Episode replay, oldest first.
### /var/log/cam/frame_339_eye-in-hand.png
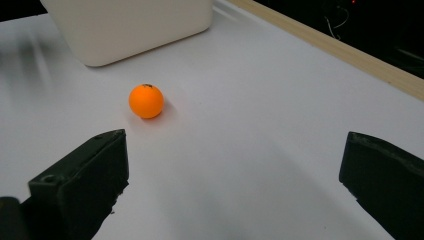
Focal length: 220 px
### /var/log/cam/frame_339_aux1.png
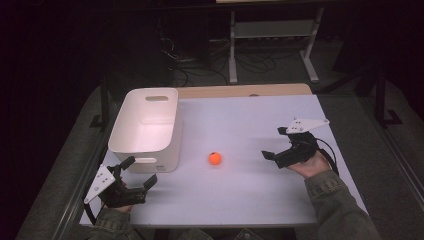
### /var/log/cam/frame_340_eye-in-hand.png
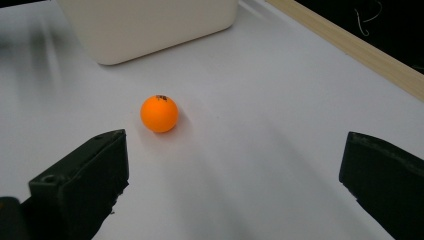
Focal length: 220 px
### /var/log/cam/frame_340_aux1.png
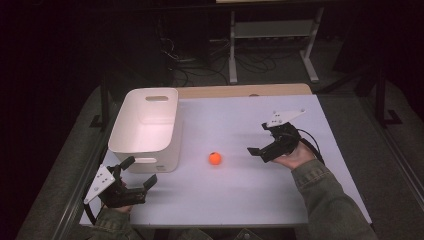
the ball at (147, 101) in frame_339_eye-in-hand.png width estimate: 39 millimeters.
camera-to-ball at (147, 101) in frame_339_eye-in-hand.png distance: 242 millimeters.
